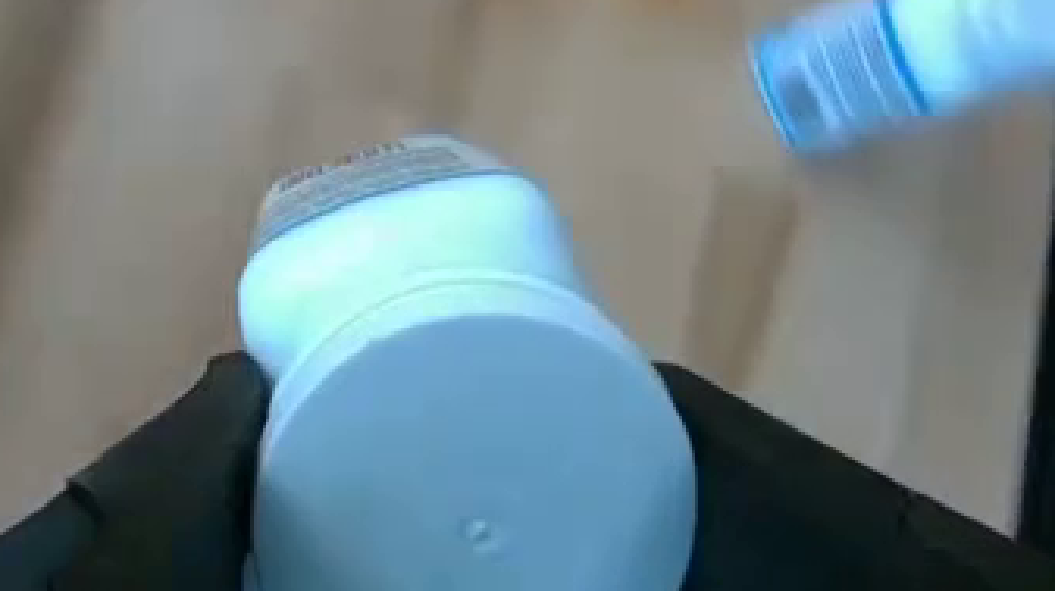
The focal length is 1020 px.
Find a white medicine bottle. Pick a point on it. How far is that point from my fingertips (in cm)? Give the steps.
Where the fingertips would meet: at (473, 414), depth: about 11.0 cm
White medicine bottle: at (405, 226), depth: about 10.8 cm
Forward = object depth - fingertip depth = 10.8 - 11.0 = -0.2 cm
Right of the fingertips: about -0.7 cm
Down from the fingertips: about -2.0 cm
Distance = sqrt(forward^2 + right^2 + down^2) = sqrt((-0.2)^2 + (-0.7)^2 + (-2.0)^2) = 2.1 cm
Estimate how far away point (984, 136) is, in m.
0.35
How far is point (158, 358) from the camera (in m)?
0.26
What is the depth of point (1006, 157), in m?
0.35
